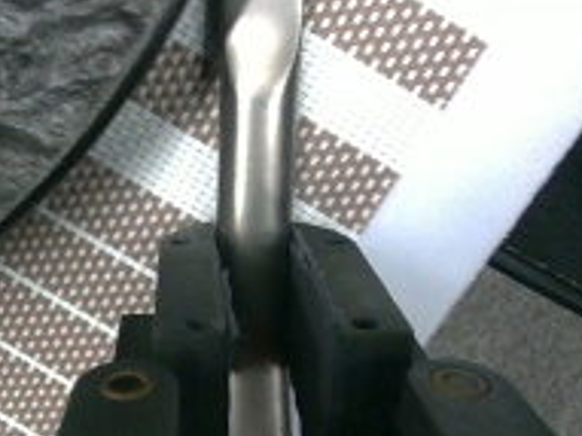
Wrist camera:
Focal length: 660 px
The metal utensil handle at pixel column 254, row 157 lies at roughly 88 millimeters from the camera.
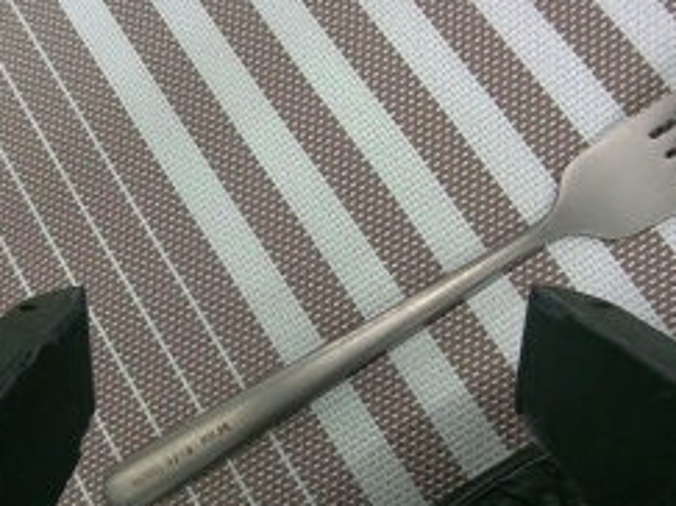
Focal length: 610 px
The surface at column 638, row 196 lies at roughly 153 millimeters from the camera.
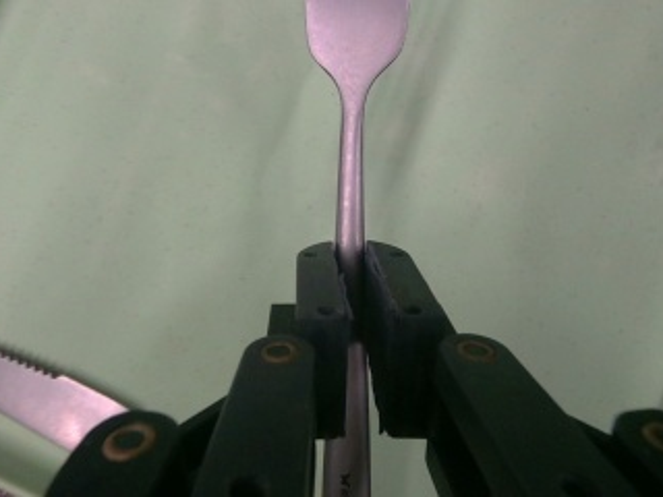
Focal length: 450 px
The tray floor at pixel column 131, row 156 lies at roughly 150 millimeters from the camera.
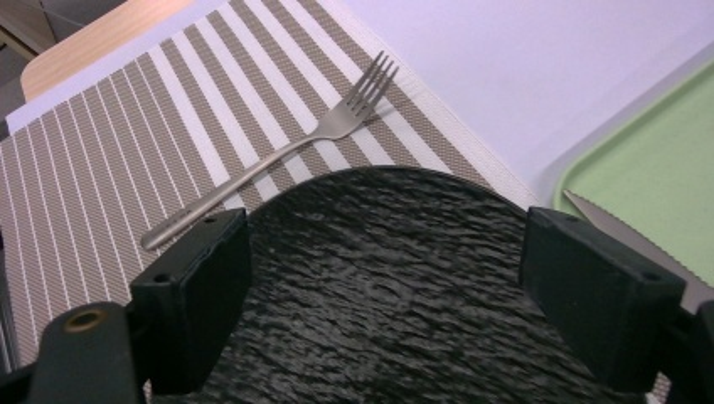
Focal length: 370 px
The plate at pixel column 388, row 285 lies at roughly 182 millimeters from the camera.
